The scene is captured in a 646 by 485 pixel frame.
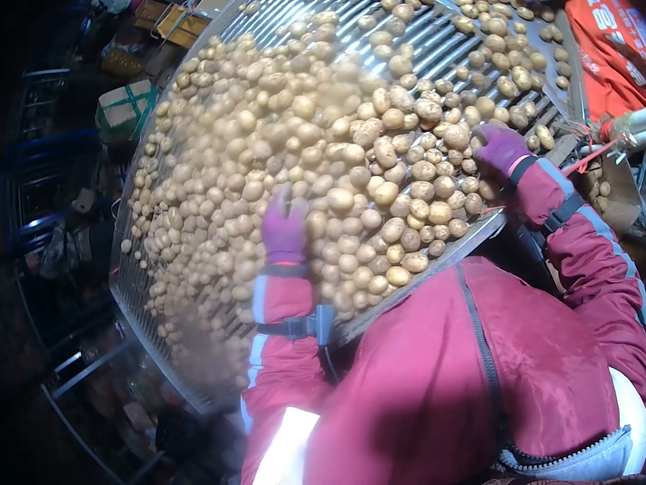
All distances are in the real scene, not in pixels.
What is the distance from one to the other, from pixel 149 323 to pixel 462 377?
1.396 metres

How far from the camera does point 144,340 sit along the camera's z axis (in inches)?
42.33

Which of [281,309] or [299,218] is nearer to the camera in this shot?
[281,309]

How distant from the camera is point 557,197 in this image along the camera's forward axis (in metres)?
0.216

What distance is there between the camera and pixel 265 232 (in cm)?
40.9

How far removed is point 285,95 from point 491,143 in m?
0.416

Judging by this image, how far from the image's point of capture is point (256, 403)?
274 millimetres

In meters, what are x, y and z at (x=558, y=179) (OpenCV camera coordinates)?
(0.326, -0.093, 0.219)

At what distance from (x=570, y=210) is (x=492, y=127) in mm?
208

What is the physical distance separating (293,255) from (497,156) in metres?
0.377

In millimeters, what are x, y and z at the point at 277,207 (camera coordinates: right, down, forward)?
(-77, -58, 413)

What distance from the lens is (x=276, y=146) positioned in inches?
19.65

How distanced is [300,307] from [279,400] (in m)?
0.148

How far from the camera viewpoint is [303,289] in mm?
379

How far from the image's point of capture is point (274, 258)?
39.7 centimetres

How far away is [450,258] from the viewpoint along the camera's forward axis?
0.434m

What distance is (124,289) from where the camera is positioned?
107.2 centimetres

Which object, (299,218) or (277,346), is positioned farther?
(299,218)

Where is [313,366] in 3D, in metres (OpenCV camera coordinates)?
(-0.017, 0.192, 0.352)

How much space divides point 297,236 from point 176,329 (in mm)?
843
